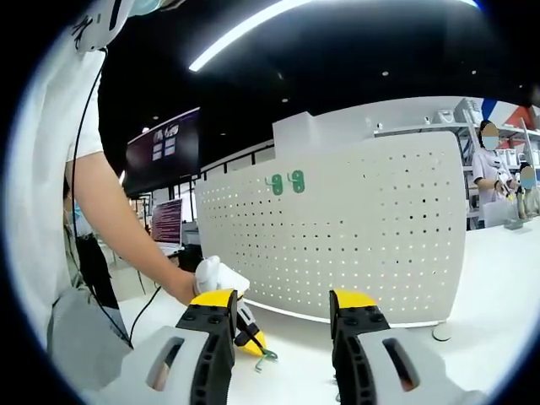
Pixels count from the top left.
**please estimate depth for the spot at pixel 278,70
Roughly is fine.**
around 189 centimeters

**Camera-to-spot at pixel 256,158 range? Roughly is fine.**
around 402 centimeters

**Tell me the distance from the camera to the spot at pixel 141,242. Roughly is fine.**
around 21 centimeters

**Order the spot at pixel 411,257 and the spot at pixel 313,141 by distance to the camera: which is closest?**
the spot at pixel 411,257

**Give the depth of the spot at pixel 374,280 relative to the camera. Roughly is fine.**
around 28 centimeters

